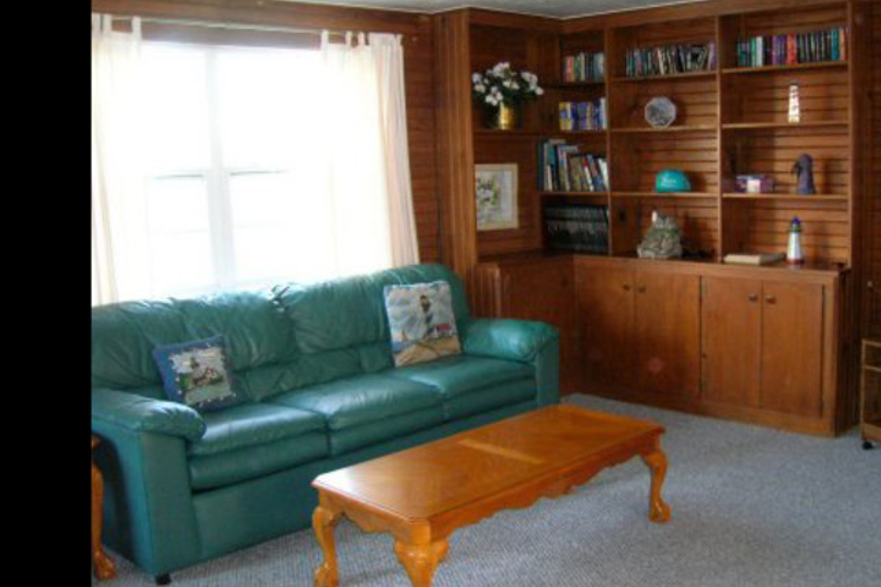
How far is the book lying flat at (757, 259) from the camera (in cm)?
550.8
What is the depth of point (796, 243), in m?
5.49
